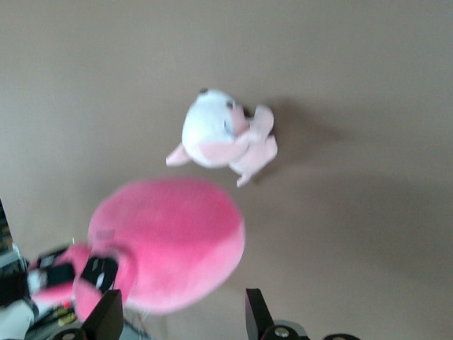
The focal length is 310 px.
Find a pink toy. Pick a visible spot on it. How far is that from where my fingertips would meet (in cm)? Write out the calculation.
Where the fingertips would meet: pixel (183, 301), depth ≈ 16.4 cm
Pink toy: pixel (167, 236), depth ≈ 32.1 cm
Forward = object depth − fingertip depth = 32.1 − 16.4 = 15.7 cm
Right of the fingertips ≈ -2.7 cm
Down from the fingertips ≈ -1.1 cm
Total distance = √(forward² + right² + down²) = √(15.7² + (-2.7)² + (-1.1)²) = 16.0 cm
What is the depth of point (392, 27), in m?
0.406
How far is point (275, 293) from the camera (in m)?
0.662
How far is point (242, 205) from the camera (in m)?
0.639
